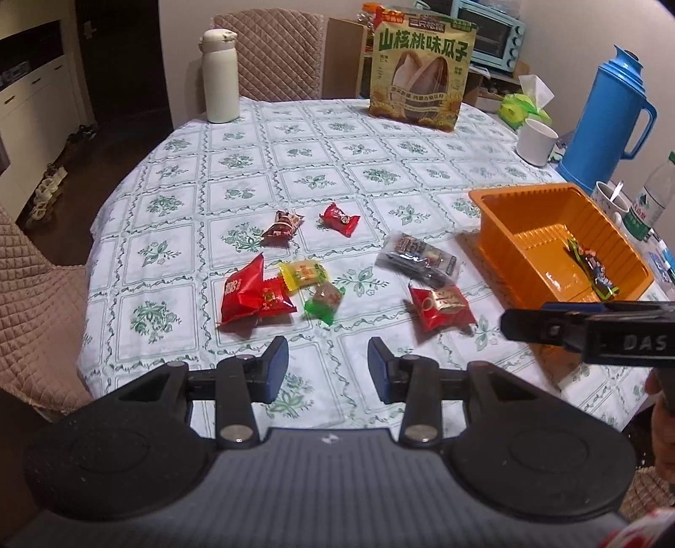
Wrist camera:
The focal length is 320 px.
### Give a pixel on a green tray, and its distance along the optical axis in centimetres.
Can't see any green tray

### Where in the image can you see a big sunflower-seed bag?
<420, 72>

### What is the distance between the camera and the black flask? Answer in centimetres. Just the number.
Not in frame

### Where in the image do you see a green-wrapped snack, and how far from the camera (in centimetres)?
<590, 269>, 33.1 cm

